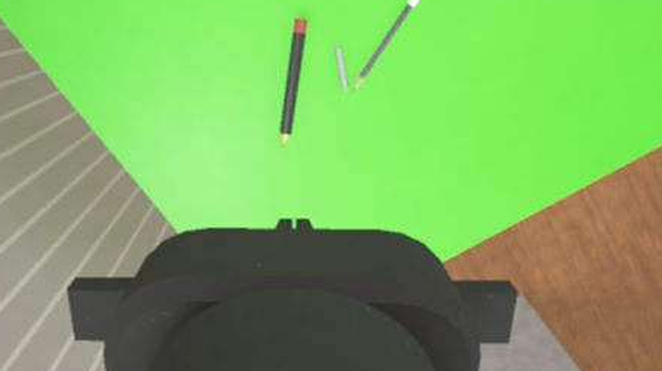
the driver bit near x=341, y=68 distance along gripper axis: 30.0 centimetres
side offset from the jaws to the driver bit near x=341, y=68: right: 4.8 centimetres
alignment offset from the tool axis to point x=505, y=15: right: 21.8 centimetres, then up: 7.1 centimetres
measured fingertip distance to the marker near x=293, y=79: 29.3 centimetres
